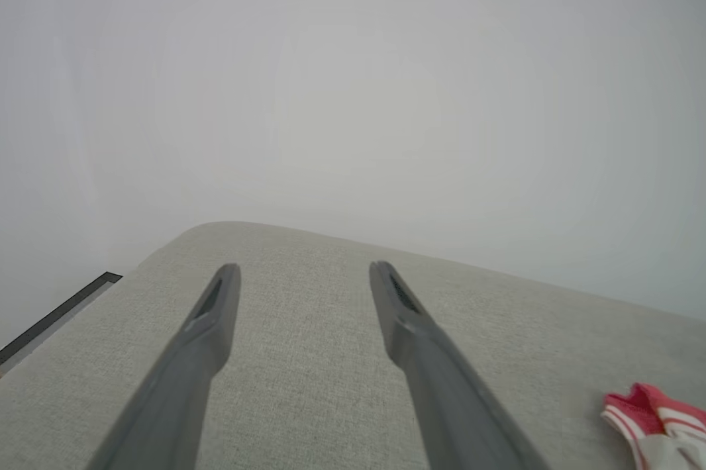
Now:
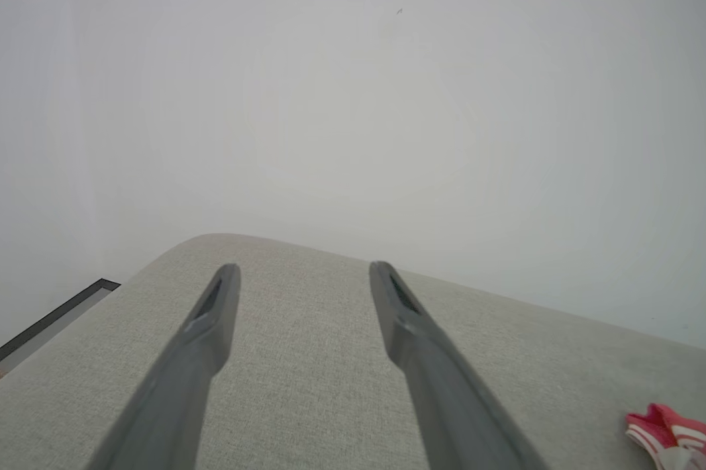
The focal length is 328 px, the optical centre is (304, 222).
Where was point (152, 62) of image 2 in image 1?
[144, 40]
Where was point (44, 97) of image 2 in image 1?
[33, 85]
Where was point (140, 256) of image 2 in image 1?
[144, 248]
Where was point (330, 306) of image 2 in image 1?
[344, 298]
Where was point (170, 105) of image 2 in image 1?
[165, 86]
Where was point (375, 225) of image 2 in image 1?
[389, 207]
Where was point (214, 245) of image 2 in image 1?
[218, 234]
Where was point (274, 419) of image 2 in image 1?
[286, 432]
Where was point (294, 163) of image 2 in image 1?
[300, 144]
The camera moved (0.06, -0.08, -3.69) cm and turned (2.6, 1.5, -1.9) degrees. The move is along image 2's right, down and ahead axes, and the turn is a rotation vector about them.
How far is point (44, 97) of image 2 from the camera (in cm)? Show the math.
Match in image 1: (33, 85)
Lens distortion: too large to triangulate
Depth: about 61.3 cm
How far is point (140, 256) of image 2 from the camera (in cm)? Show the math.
Match in image 1: (144, 248)
Lens distortion: small
Corrected for the turn = (144, 248) rotated by (-2.6, -1.5, 1.9) degrees = (131, 258)
Disparity in x = 131 - 140 = -9 px, too small to triangulate
Depth: about 78.0 cm
